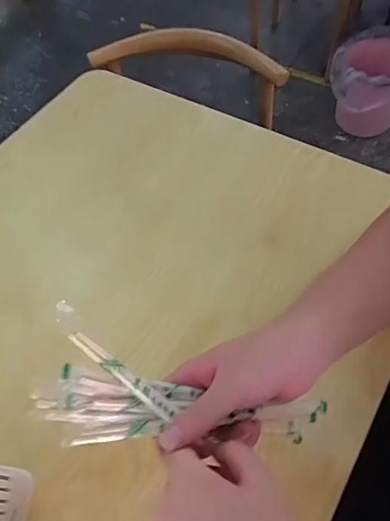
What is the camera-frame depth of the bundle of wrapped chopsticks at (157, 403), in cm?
32.7
